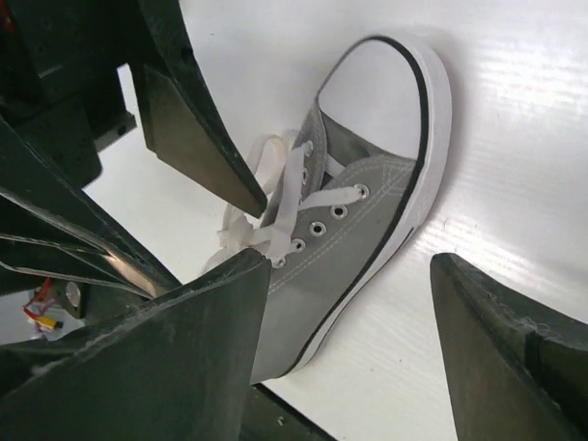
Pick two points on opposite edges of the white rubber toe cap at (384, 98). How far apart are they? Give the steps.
Physical size ≈ 4.4 cm
Edges: (361, 136), (408, 62)
Size in the image = √((408 - 361)² + (136 - 62)²) = 88 px
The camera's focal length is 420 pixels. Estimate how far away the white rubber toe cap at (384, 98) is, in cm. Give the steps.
Depth = focal length · physical size / size in the image = 420 · 4.4 / 88 = 21.0 cm
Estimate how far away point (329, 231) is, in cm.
23.4
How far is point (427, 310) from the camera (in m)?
0.26
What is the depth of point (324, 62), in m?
0.28
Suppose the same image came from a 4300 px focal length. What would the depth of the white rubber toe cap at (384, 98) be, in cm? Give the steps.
Depth = focal length · physical size / size in the image = 4300 · 4.4 / 88 = 215.0 cm
